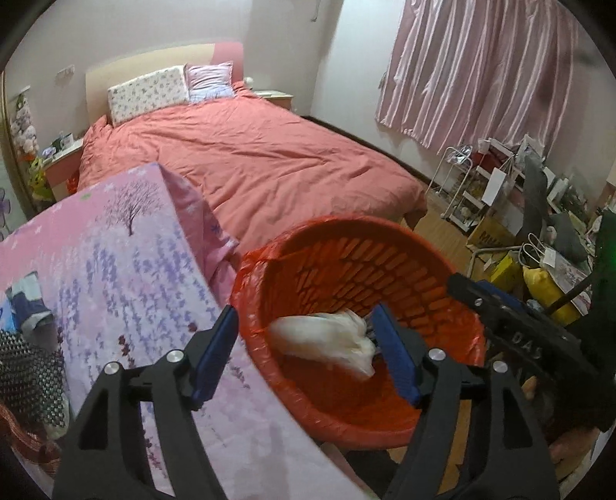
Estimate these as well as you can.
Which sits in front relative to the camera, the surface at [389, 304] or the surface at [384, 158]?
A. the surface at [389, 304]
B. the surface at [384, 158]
A
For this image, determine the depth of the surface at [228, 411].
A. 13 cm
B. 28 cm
A
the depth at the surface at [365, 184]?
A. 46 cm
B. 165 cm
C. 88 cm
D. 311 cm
C
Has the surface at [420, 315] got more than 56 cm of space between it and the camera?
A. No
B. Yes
A
